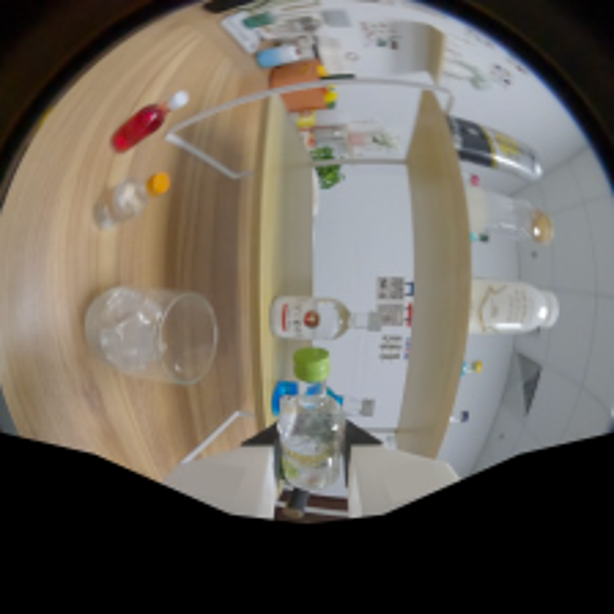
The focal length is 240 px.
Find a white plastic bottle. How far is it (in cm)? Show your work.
Position in the image: (291, 316)
Edge pixels: (324, 300), (324, 338)
Apparent size = 338 - 300 = 38 px
True size ~ 3.3 cm
Depth = focal length * true size / apparent size = 240 * 3.3 / 38 = 20.8 cm
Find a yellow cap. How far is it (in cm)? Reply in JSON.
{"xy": [160, 182], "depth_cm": 13.8}
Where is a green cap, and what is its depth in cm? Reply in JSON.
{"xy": [311, 365], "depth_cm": 10.0}
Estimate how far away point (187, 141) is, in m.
0.255
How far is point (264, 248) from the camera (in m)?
0.195
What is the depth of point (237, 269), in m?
0.449
